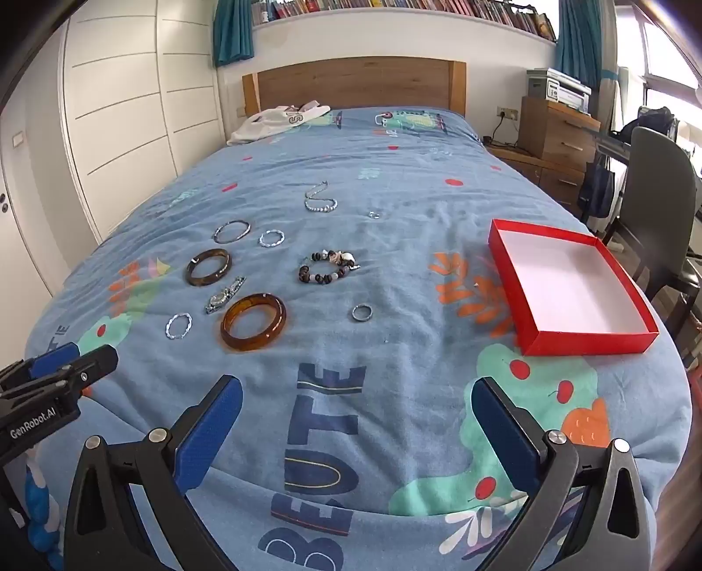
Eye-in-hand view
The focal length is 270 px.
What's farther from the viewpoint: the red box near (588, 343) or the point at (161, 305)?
The point at (161, 305)
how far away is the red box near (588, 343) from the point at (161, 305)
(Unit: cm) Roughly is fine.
Around 51 centimeters
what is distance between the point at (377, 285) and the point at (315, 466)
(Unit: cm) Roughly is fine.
Around 19 centimeters
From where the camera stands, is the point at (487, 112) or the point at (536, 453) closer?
The point at (536, 453)
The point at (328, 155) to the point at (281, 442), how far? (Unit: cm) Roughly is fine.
Around 80 centimeters
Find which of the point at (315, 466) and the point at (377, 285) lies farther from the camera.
The point at (377, 285)
